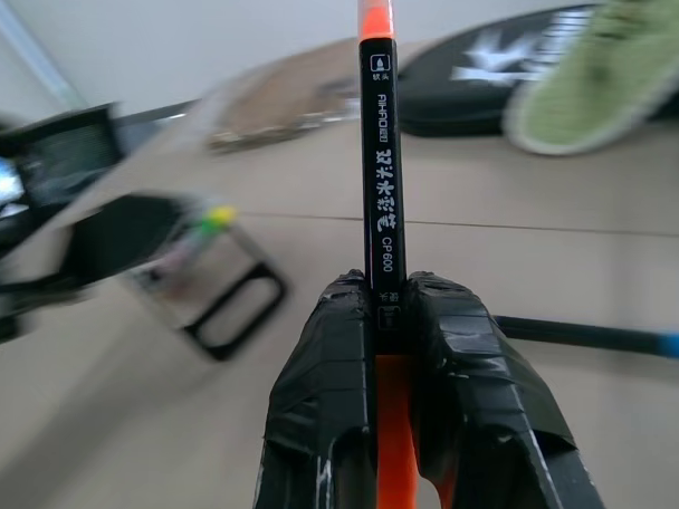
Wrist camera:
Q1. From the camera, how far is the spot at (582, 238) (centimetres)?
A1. 27.0 cm

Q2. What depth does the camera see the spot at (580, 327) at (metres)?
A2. 0.224 m

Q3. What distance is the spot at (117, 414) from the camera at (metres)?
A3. 0.296 m

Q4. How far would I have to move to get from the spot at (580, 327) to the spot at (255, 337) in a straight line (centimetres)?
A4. 19.9 cm

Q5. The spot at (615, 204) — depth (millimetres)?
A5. 281 mm

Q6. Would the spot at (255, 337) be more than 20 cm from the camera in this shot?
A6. yes

